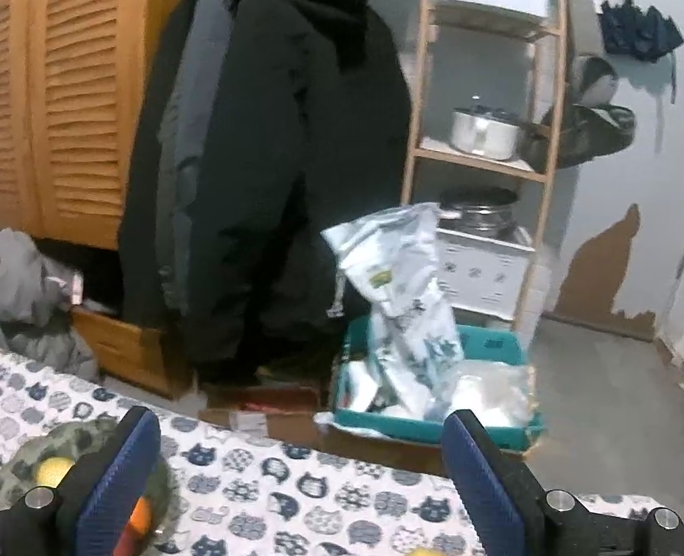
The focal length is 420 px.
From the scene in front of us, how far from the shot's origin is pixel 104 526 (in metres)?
0.07

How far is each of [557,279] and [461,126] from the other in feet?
3.56

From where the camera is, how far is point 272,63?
0.61 m

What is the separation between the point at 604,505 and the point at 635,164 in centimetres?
144.3

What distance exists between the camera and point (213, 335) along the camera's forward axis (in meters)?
0.72

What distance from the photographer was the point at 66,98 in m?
0.72

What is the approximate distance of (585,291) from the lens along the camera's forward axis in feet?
5.24

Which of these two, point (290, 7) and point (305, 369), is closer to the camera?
point (290, 7)

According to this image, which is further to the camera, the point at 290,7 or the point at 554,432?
the point at 554,432

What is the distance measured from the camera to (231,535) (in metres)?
0.37

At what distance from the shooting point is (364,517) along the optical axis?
42.7cm

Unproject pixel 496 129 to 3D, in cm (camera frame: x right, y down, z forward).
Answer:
(31.8, -30.4, 77.3)

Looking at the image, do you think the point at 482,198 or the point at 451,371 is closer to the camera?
the point at 451,371

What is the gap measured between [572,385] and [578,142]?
2.923 feet

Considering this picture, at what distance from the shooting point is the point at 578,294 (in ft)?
5.29

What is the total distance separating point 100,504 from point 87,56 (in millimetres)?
938

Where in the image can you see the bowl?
(50, 453)

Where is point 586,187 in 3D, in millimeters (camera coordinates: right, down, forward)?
(977, -369, 1424)
